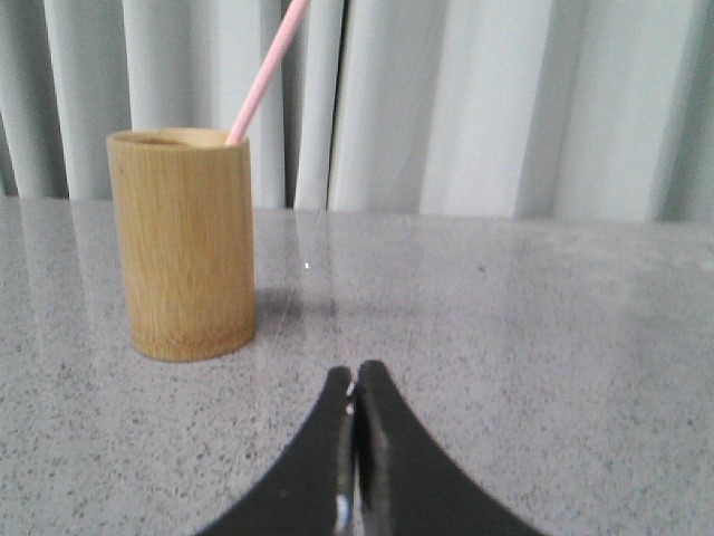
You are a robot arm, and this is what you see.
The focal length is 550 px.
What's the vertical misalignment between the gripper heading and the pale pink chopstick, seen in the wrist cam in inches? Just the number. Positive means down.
-2.3
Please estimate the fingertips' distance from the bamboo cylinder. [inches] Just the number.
8.7
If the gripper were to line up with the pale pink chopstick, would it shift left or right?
left
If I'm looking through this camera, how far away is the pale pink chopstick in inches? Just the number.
12.1
